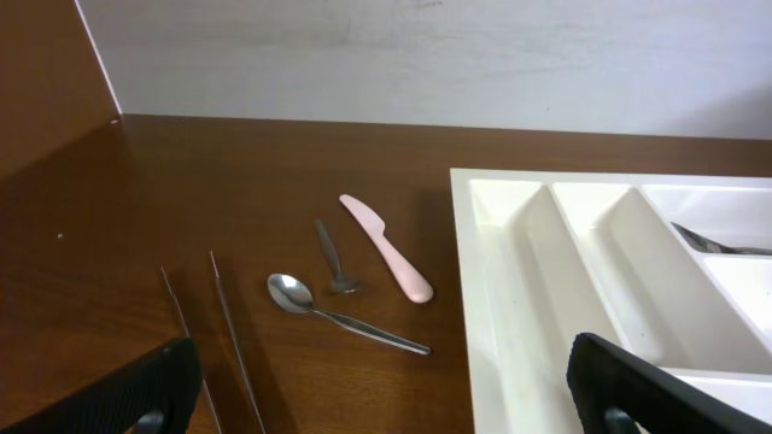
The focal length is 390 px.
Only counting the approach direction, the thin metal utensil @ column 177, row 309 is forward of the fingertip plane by 0.18 m.
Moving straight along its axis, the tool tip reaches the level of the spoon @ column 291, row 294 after 0.19 m.
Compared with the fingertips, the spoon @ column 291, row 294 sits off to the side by 0.08 m to the left.
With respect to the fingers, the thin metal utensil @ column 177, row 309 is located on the left.
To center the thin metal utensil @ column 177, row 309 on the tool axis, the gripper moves 0.17 m to the left and 0.13 m down.
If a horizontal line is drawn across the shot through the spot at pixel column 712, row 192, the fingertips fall below it.
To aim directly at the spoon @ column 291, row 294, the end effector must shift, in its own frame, down.
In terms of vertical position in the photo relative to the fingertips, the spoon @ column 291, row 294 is further up.
